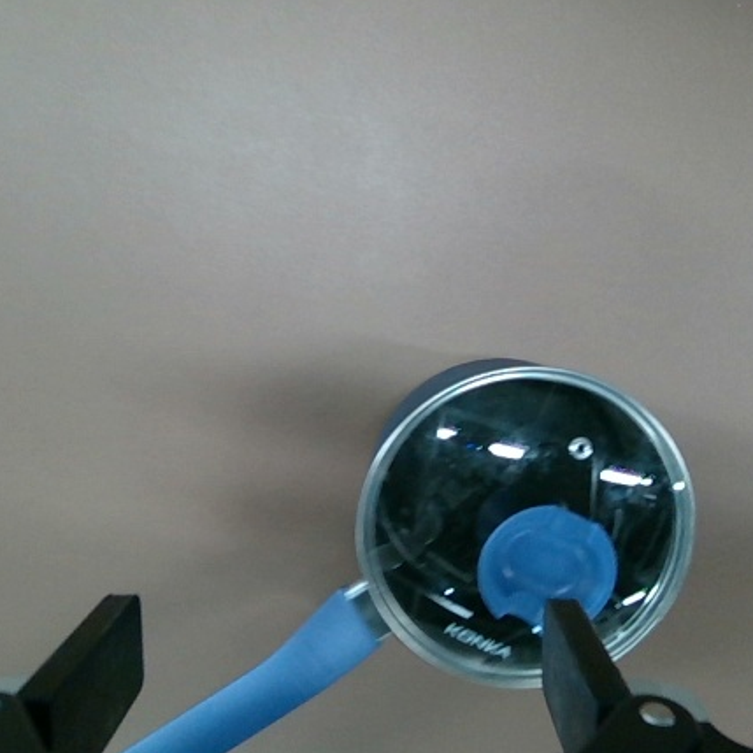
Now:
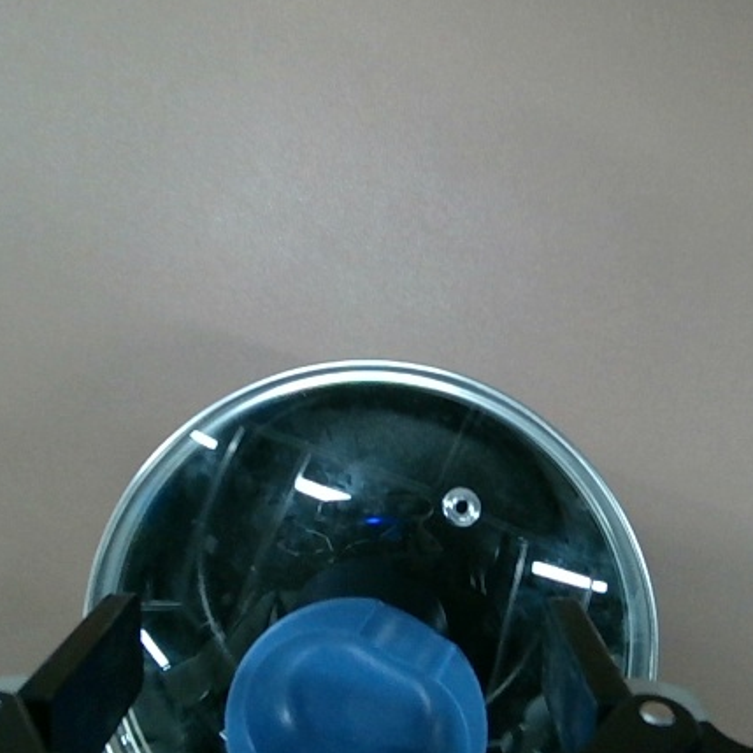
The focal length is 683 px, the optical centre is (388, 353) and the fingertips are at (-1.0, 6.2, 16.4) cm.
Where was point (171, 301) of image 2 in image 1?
[338, 319]
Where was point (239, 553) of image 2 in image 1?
[447, 489]
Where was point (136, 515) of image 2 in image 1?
[382, 472]
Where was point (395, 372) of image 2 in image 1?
[533, 372]
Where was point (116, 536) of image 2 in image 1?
[373, 486]
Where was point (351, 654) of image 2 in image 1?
[540, 536]
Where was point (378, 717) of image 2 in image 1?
[554, 565]
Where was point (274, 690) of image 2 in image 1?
[502, 561]
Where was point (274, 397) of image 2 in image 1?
[457, 395]
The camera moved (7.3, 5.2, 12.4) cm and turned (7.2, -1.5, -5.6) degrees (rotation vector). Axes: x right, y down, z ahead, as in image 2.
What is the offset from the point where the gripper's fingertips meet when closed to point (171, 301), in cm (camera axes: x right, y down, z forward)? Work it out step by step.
Match in image 1: (338, 319)
Lens distortion: small
Corrected for the turn = (338, 319) rotated by (-7.2, 1.5, 5.6) degrees = (355, 401)
Disparity in x = 355 - 171 = 184 px
Pixels from centre = 355 - 388 = -33 px
Depth = (focal length × move right - pixels from centre × move ahead) / disparity = (683 × 7.3 - (-33) × 12.4) / 184 = (4985.9 - (-409.2)) / 184 = 5395.1 / 184 = 29.3 cm
Right of the camera = (x - centre x) × depth / focal length = (171 - 388) × 29.3 / 683 = -9.3 cm
Down from the camera = (y - centre y) × depth / focal length = (301 - 353) × 29.3 / 683 = -2.2 cm
From the fingertips = (right, down, depth) - fingertips = (-9.3, -2.2, 29.3) - (-1.0, 6.2, 16.4) = (-8.3, -8.4, 12.9) cm
Would closing now pinch that exact spot? no
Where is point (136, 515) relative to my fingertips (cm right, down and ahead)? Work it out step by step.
Match in image 1: (382, 472)
Lens distortion: small
Corrected for the turn = (382, 472) rotated by (-7.2, 1.5, 5.6) degrees = (384, 562)
Disparity in x = 384 - 136 = 248 px
Pixels from centre = 384 - 388 = -4 px
Depth = (focal length × move right - pixels from centre × move ahead) / disparity = (683 × 7.3 - (-4) × 12.4) / 248 = (4985.9 - (-49.6)) / 248 = 5035.5 / 248 = 20.3 cm
Right of the camera = (x - centre x) × depth / focal length = (136 - 388) × 20.3 / 683 = -7.5 cm
Down from the camera = (y - centre y) × depth / focal length = (515 - 353) × 20.3 / 683 = 4.8 cm
From the fingertips = (right, down, depth) - fingertips = (-7.5, 4.8, 20.3) - (-1.0, 6.2, 16.4) = (-6.5, -1.4, 3.9) cm
Would closing now pinch that exact spot? no
